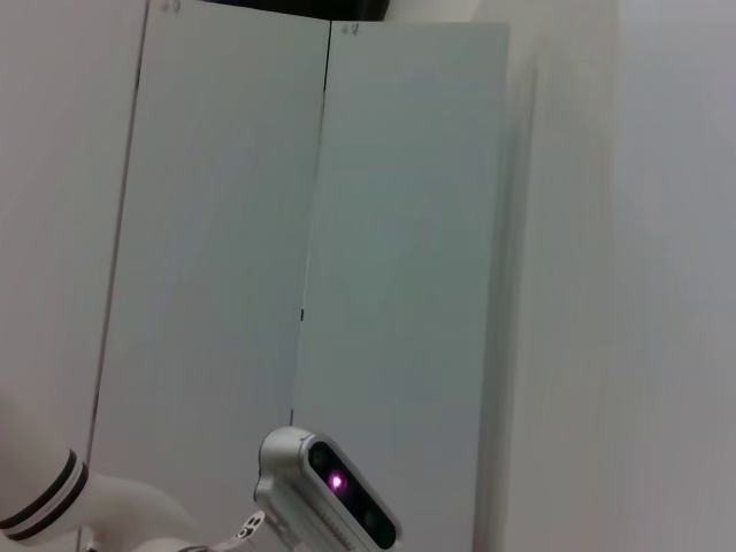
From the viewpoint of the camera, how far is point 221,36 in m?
1.484

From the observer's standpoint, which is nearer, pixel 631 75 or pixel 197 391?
pixel 631 75

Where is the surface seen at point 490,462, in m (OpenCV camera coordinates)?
(0.221, 0.357, 1.354)

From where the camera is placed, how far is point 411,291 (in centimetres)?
140.0

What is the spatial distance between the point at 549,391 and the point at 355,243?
51.9cm

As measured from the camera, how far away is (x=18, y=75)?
4.825 feet

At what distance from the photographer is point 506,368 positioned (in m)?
1.311

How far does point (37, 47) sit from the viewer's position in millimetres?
1475

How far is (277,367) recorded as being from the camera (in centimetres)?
145.5

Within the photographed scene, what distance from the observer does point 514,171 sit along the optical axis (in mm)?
1373

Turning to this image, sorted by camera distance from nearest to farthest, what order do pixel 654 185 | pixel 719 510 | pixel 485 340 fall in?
1. pixel 719 510
2. pixel 654 185
3. pixel 485 340

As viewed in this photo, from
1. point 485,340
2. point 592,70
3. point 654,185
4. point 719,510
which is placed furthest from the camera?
point 485,340

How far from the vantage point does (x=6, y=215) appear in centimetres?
145.7

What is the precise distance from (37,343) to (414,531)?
856 millimetres

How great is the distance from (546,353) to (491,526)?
0.399 metres

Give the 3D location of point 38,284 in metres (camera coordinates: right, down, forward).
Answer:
(-0.698, 0.012, 1.455)

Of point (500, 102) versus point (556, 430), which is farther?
point (500, 102)

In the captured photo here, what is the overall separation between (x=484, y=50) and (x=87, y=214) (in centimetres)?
88.4

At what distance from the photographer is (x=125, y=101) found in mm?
1476

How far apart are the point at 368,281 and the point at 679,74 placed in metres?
0.754

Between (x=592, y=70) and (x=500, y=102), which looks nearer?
(x=592, y=70)

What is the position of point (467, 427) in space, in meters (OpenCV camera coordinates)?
(0.178, 0.290, 1.361)

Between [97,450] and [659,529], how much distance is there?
1.122 m
